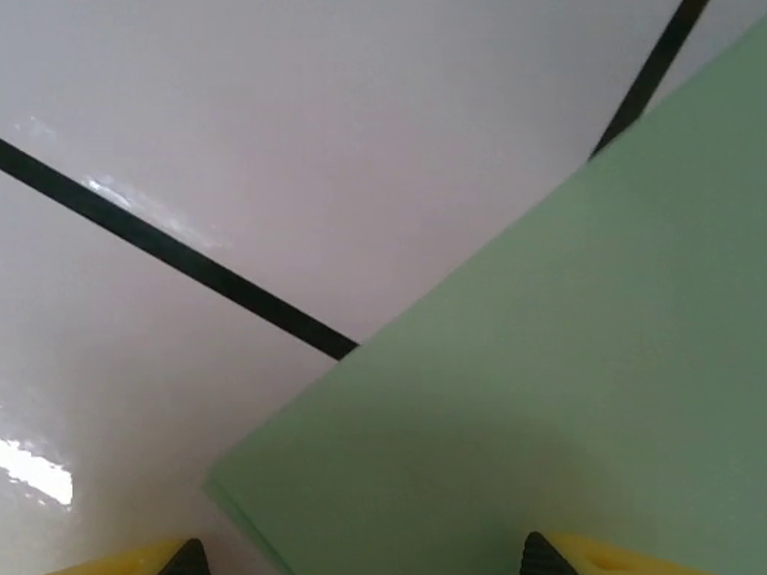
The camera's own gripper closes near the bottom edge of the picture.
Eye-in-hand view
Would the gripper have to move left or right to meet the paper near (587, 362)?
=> Right.
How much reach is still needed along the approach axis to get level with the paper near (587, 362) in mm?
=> 18 mm.
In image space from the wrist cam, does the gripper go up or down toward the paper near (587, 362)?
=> Up.
